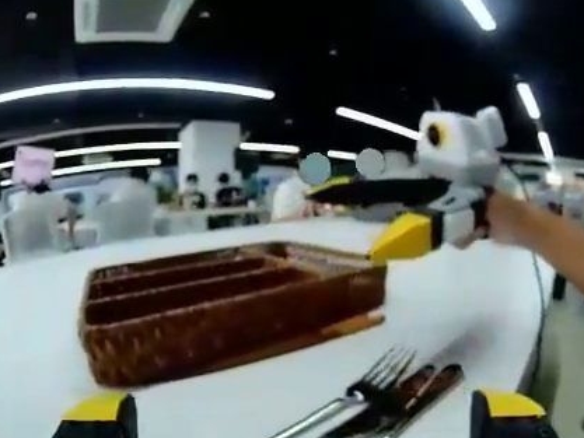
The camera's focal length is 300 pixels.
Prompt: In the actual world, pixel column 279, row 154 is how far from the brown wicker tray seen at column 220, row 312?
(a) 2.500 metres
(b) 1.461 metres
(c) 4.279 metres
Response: c

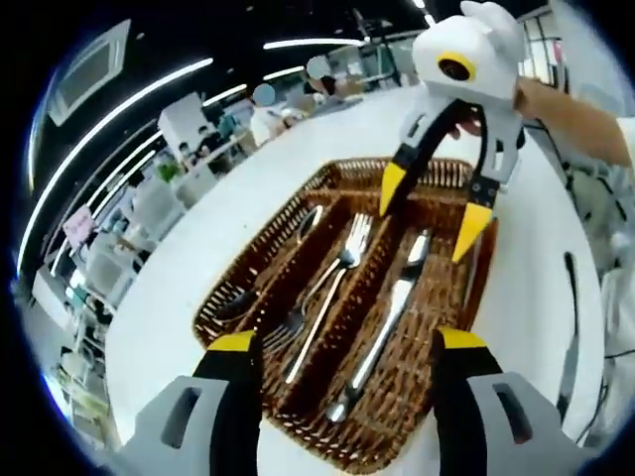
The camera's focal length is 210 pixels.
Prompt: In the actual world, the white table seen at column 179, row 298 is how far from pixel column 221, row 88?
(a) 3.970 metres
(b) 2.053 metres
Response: a

